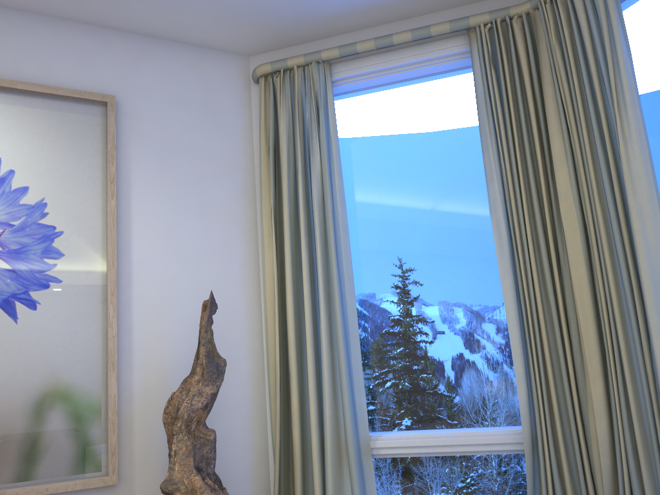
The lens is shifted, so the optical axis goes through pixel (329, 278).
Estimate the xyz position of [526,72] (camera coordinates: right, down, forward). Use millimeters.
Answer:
(737, -773, 2145)

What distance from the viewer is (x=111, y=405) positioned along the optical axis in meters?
2.03

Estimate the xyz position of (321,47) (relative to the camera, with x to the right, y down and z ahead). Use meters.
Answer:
(-0.04, -1.00, 2.48)

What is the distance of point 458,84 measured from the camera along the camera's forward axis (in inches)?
93.0

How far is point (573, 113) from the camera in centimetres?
201

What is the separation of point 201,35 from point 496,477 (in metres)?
2.11

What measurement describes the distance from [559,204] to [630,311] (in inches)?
17.3

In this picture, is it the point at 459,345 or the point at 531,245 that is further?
the point at 459,345

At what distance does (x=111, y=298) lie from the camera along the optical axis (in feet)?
6.87

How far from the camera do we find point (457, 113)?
2.34 meters

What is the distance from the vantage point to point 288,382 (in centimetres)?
227

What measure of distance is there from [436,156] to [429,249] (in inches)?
15.4

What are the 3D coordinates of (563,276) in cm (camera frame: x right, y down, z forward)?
(83, 0, 204)

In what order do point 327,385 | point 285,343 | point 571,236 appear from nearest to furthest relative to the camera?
point 571,236
point 327,385
point 285,343

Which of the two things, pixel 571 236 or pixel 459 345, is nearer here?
pixel 571 236

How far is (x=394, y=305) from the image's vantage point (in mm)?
2303

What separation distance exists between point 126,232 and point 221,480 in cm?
102

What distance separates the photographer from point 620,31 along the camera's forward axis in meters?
1.86

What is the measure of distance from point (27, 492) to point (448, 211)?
1.81 metres

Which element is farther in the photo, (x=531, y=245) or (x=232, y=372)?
(x=232, y=372)

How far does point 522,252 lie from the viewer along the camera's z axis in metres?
2.08

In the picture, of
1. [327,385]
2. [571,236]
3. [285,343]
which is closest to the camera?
[571,236]

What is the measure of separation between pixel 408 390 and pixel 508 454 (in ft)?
1.41
